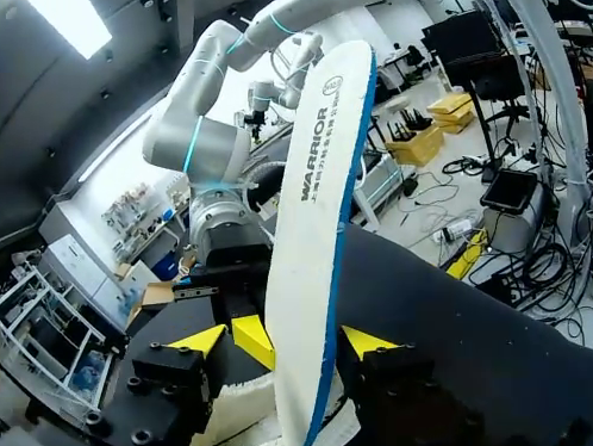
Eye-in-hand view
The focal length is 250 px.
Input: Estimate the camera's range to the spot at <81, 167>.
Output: 3.28 m
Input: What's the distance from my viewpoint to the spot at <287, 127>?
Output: 4.14 m
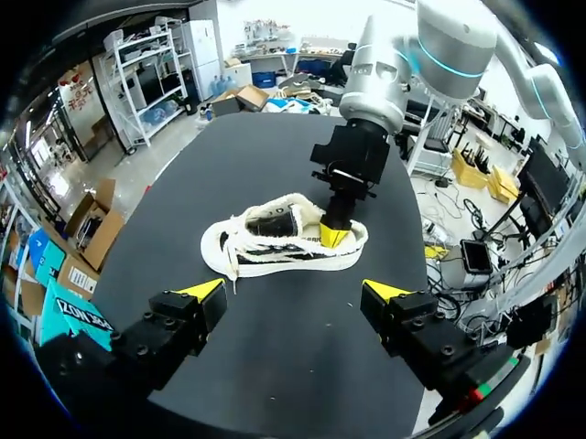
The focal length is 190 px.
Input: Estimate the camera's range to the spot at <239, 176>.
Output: 0.44 m
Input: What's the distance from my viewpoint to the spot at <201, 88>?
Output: 2.92 m
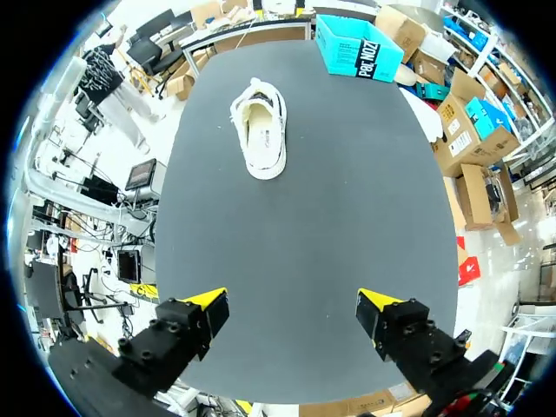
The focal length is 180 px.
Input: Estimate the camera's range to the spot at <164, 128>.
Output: 1.42 m
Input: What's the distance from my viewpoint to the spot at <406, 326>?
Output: 0.05 m
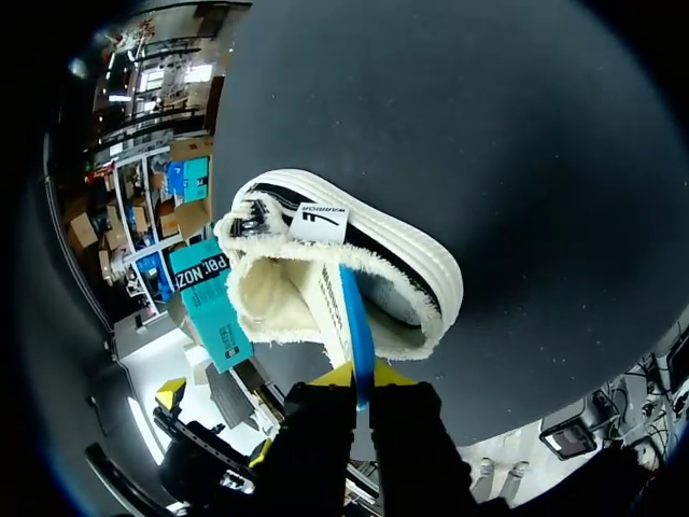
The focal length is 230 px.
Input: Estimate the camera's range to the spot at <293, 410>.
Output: 0.06 m
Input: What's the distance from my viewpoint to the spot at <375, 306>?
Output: 0.15 m
